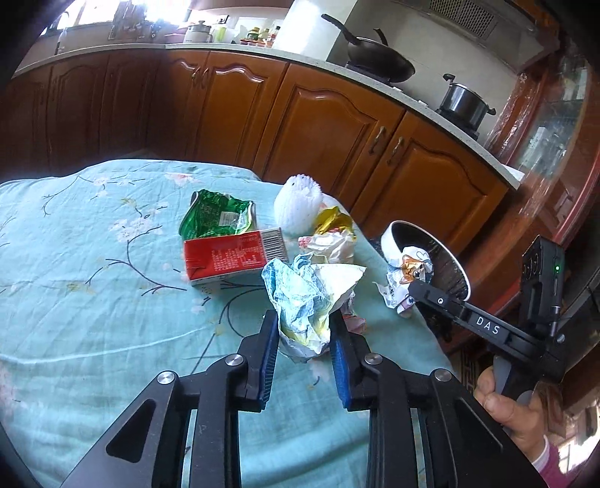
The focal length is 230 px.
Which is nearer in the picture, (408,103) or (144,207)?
(144,207)

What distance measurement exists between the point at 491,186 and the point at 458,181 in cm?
13.4

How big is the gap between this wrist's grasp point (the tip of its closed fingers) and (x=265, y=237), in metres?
0.104

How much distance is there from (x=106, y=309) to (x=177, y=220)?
15.3 centimetres

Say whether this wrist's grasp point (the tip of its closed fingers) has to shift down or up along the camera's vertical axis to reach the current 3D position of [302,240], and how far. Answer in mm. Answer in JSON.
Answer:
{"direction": "up", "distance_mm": 53}

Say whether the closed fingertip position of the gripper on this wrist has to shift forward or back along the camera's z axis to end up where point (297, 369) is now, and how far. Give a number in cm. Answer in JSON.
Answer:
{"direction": "forward", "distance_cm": 6.7}

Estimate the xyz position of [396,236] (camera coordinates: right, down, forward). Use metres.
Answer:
(0.197, -0.042, 0.460)

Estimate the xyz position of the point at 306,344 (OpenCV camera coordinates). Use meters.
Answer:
(0.002, 0.043, 0.109)

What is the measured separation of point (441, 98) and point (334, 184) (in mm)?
872

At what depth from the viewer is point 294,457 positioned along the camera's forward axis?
0.135m

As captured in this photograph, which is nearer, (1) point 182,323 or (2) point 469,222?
(1) point 182,323

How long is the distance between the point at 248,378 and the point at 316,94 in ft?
2.934

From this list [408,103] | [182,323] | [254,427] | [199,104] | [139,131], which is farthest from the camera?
[139,131]

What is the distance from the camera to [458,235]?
74.2cm

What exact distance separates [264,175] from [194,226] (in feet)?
2.680

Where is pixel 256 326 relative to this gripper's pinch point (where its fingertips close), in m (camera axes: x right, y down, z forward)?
(-0.044, 0.033, 0.084)

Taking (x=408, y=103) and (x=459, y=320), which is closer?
(x=459, y=320)

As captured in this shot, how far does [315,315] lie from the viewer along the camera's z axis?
11.4 centimetres

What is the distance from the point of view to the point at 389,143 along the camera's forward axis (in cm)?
69.6

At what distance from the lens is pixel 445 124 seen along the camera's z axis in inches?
21.80

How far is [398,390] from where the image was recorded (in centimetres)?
6.0

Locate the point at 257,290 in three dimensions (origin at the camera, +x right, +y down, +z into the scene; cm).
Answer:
(-4.8, 3.7, 24.4)

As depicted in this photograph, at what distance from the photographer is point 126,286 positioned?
187mm

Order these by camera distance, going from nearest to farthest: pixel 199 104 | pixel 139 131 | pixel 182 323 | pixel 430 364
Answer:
pixel 182 323, pixel 430 364, pixel 199 104, pixel 139 131

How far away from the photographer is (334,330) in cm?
10.1

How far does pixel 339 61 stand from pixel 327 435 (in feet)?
4.400

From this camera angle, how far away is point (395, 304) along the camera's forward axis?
0.253 meters
